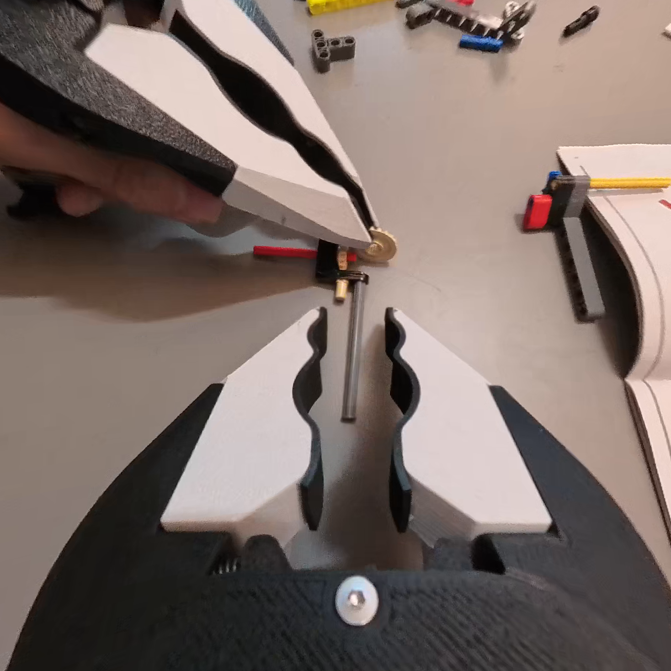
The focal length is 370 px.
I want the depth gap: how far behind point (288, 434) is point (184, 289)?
About 0.092 metres further away.
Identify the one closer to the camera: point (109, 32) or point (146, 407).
Point (109, 32) is closest.
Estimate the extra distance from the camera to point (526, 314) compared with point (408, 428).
The gap is 0.082 metres.
